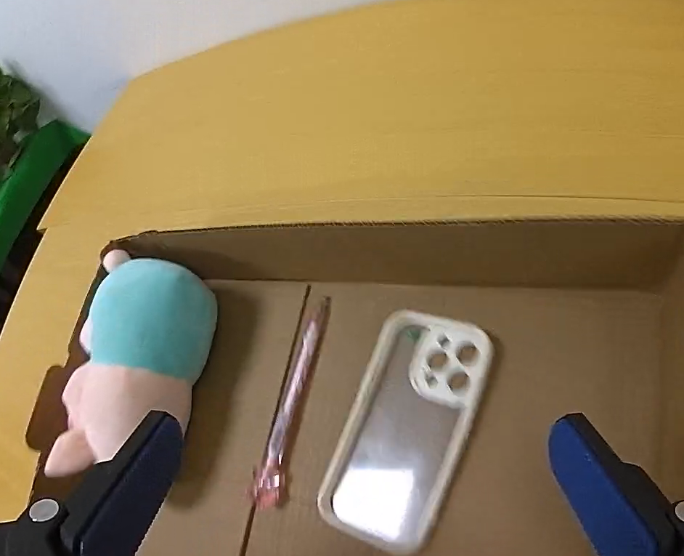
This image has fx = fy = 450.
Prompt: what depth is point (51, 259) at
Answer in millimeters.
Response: Depth: 615 millimeters.

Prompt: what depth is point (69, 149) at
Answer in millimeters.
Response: Depth: 1077 millimeters.

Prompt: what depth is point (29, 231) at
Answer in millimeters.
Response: Depth: 1042 millimeters.

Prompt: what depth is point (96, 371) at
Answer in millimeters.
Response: Depth: 296 millimeters.

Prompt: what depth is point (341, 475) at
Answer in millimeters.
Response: Depth: 297 millimeters.

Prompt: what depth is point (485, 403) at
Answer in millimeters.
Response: Depth: 287 millimeters.

